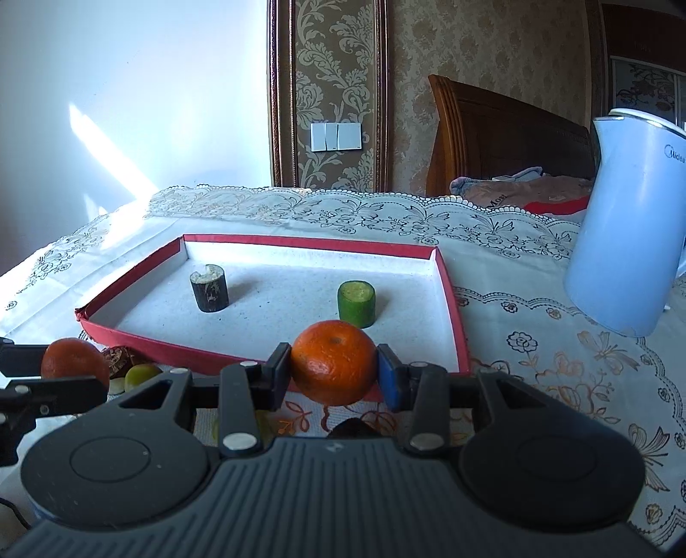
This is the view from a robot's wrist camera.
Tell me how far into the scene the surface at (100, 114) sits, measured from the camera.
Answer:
Approx. 66.2 centimetres
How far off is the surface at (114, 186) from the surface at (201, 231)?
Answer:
Approx. 58.0 centimetres
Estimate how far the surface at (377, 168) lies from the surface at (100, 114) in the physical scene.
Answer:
Approx. 92.4 centimetres
